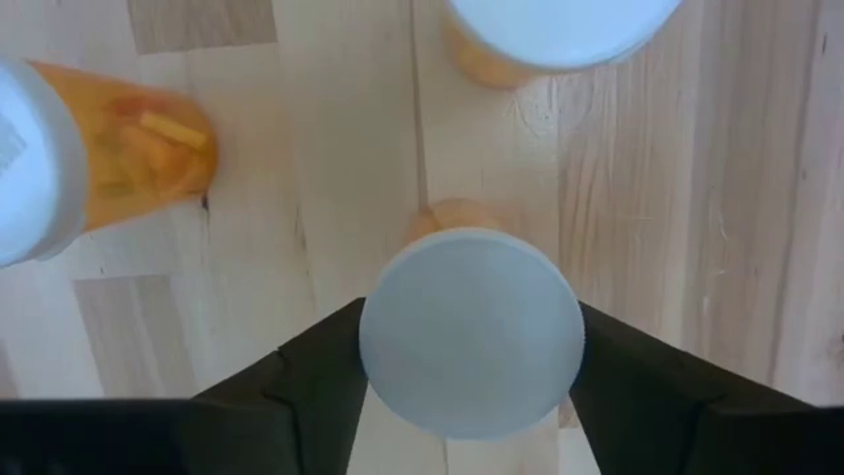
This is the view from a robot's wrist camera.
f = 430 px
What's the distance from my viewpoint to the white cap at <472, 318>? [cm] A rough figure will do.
Around 8 cm
